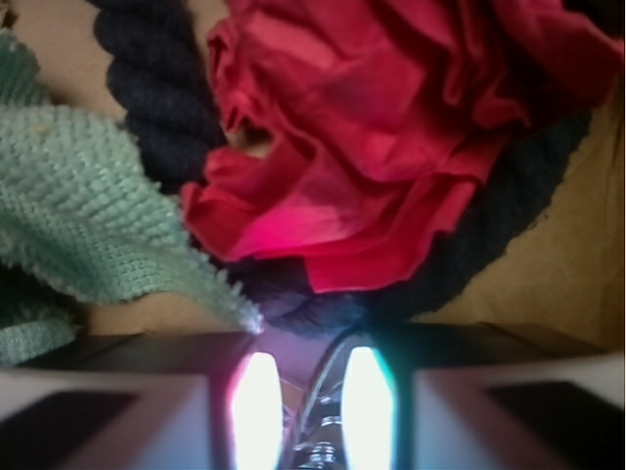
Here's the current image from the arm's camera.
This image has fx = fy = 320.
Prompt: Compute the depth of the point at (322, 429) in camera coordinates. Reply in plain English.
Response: From where the picture was taken, the point at (322, 429) is about 7 cm away.

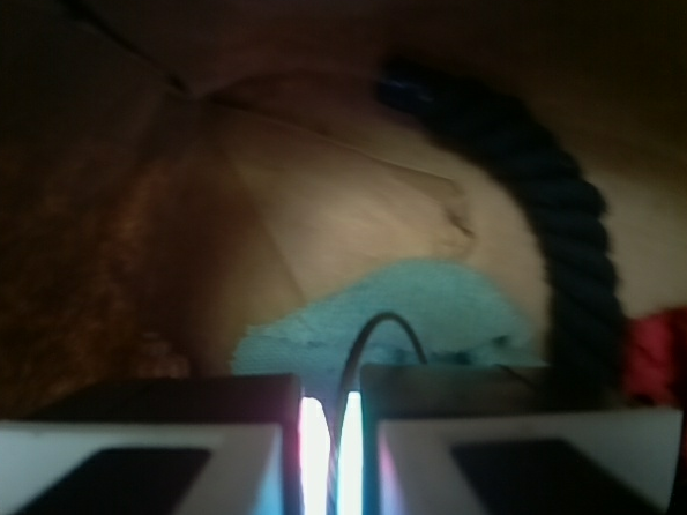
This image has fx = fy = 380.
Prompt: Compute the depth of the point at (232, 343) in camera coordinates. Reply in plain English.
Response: From where the picture was taken, the point at (232, 343) is about 12 cm away.

